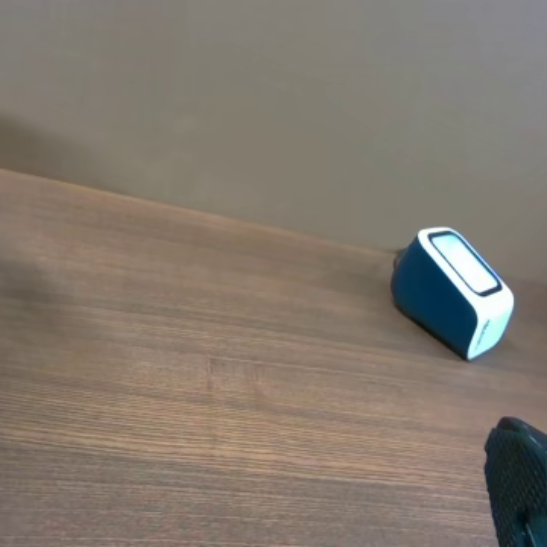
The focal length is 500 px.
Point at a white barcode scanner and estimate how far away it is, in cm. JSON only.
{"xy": [450, 294], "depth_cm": 48.4}
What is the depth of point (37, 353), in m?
0.338
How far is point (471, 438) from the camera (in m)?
0.390
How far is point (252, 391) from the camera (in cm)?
36.6
